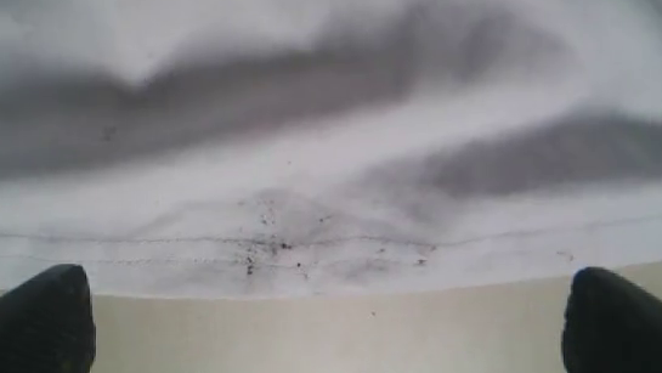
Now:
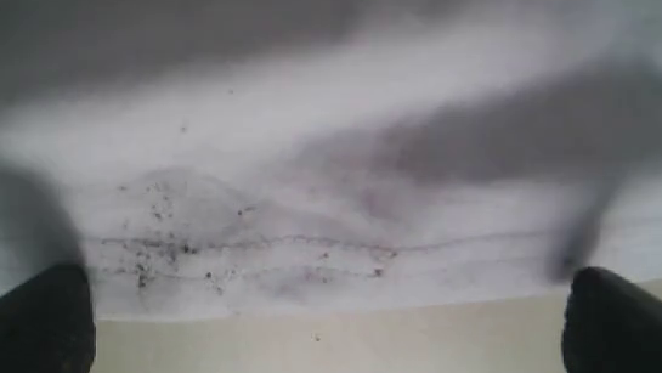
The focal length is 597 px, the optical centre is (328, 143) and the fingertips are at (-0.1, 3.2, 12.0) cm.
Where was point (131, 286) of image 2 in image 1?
[242, 273]
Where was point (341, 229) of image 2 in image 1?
[394, 231]
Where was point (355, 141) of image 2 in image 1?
[406, 167]
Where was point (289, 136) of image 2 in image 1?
[359, 165]
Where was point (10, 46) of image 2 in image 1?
[174, 109]
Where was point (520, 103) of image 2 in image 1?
[527, 137]
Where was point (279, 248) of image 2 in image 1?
[349, 245]
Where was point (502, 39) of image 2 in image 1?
[513, 92]
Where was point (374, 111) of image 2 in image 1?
[421, 145]
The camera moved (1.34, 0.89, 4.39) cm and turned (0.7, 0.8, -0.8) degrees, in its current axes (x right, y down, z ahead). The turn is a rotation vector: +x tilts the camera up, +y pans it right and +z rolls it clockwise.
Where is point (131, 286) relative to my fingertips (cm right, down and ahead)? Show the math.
Match in image 1: (242, 273)
Lens distortion: small
With the camera's turn undone = (242, 273) rotated by (-0.7, -0.8, 0.8) degrees = (231, 280)
Shift in x = 231 - 131 = 100 px
Pixels from centre = 231 - 328 = -97 px
Depth = (focal length · move right - pixels from centre · move ahead) / shift = (597 · 1.34 - (-97) · 4.39) / 100 = (799.98 - (-425.83)) / 100 = 1225.81 / 100 = 12.3 cm
Right of the camera = (x - centre x) · depth / focal length = (131 - 328) · 12.3 / 597 = -4.1 cm
Down from the camera = (y - centre y) · depth / focal length = (286 - 143) · 12.3 / 597 = 2.9 cm
From the fingertips = (right, down, depth) - fingertips = (-4.1, 2.9, 12.3) - (-0.1, 3.2, 12.0) = (-4.0, -0.3, 0.3) cm
Is that point where the fingertips would close? maybe
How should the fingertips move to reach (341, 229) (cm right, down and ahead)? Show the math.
Match in image 1: (394, 231)
Lens distortion: small
With the camera's turn undone = (394, 231) rotated by (-0.7, -0.8, 0.8) degrees = (384, 239)
Shift in x = 384 - 341 = 43 px
Pixels from centre = 384 - 328 = 56 px
Depth = (focal length · move right - pixels from centre · move ahead) / shift = (597 · 1.34 - 56 · 4.39) / 43 = (799.98 - 245.84) / 43 = 554.14 / 43 = 12.9 cm
Right of the camera = (x - centre x) · depth / focal length = (341 - 328) · 12.9 / 597 = 0.3 cm
Down from the camera = (y - centre y) · depth / focal length = (229 - 143) · 12.9 / 597 = 1.9 cm
From the fingertips = (right, down, depth) - fingertips = (0.3, 1.9, 12.9) - (-0.1, 3.2, 12.0) = (0.4, -1.3, 0.9) cm
Is that point where the fingertips would close? maybe
